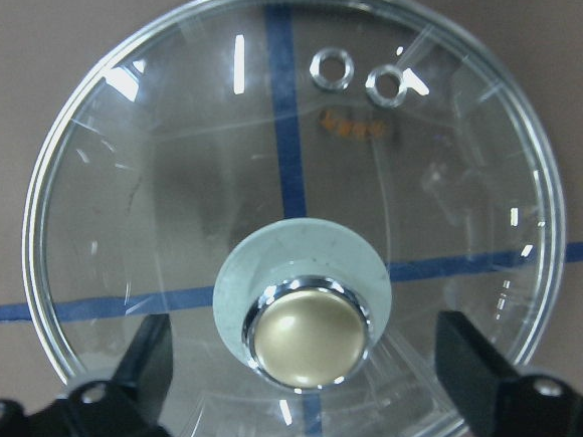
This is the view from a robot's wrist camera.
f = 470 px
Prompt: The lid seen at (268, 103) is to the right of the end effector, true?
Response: no

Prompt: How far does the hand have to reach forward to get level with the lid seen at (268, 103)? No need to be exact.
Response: roughly 5cm

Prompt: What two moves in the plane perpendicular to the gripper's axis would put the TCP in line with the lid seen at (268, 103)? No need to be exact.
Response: left by 1cm, up by 7cm

